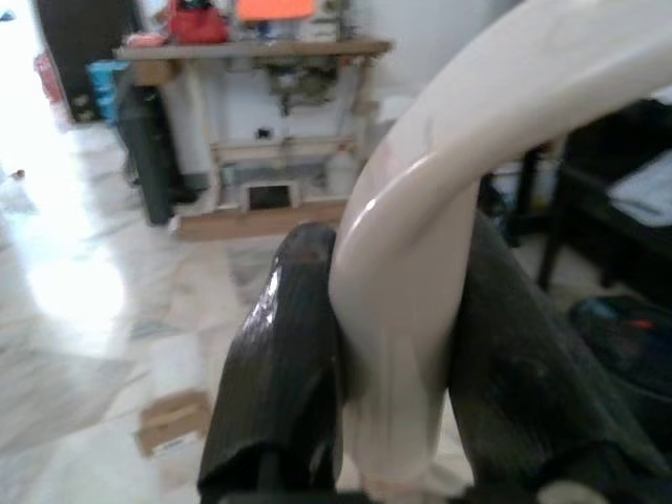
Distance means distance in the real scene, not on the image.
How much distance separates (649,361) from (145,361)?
119.4 centimetres

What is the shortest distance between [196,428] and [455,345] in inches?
39.21

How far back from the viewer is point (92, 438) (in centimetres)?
95.5

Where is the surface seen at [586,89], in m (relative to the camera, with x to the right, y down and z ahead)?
(0.042, -0.026, 0.071)

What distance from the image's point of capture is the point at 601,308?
0.920 m

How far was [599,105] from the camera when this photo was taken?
2.87 inches

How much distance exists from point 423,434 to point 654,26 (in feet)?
0.271

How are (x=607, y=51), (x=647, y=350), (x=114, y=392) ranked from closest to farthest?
(x=607, y=51) < (x=647, y=350) < (x=114, y=392)

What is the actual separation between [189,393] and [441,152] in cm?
110.7

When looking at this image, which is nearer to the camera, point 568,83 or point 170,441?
point 568,83

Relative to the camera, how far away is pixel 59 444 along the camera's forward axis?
0.943 m

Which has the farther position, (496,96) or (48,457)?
(48,457)

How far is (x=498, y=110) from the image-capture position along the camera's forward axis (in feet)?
0.262

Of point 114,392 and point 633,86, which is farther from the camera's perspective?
point 114,392

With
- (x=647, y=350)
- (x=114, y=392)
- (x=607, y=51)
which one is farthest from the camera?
(x=114, y=392)

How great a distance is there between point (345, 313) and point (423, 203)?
0.032 meters

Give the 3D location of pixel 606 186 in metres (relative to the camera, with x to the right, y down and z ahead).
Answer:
(0.667, -0.147, 1.038)

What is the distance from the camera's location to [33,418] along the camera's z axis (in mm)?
1002

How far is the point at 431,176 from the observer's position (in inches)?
3.42

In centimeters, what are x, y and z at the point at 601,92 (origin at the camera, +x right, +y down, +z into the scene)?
(4.5, -2.6, 7.1)

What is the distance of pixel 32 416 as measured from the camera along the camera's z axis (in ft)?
3.308

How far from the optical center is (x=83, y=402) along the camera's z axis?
104.0cm

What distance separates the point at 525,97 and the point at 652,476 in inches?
3.11
